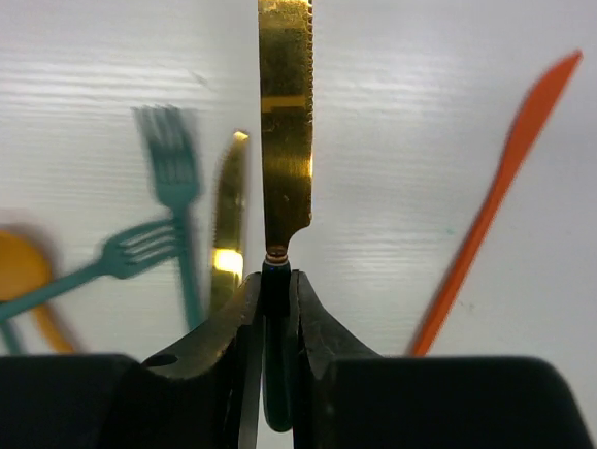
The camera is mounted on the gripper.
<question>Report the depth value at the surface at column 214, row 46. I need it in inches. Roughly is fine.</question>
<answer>about 7 in</answer>
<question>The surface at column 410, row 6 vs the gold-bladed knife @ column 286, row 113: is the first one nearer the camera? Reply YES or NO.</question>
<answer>NO</answer>
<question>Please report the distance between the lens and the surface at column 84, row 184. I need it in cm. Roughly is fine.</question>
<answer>about 19 cm</answer>
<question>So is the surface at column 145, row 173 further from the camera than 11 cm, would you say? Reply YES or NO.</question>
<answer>YES</answer>
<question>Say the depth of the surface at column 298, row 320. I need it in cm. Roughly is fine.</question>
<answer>about 10 cm</answer>
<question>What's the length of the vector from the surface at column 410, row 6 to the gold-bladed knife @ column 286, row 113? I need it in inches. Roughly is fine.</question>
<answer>about 4 in</answer>
